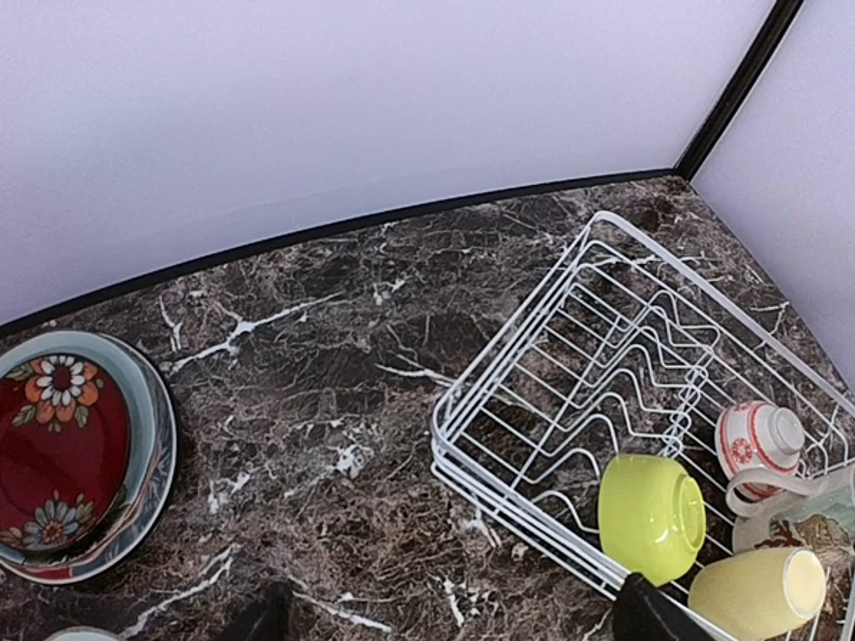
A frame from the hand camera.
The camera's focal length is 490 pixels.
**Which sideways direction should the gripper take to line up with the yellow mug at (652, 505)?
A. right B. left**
A

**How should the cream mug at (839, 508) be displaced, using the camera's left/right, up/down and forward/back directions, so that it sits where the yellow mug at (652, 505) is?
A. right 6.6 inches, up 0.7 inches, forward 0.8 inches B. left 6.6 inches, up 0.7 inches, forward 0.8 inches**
B

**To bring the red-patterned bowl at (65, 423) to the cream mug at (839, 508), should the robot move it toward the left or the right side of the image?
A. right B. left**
A

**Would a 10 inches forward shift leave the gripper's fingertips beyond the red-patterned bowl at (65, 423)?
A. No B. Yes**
B

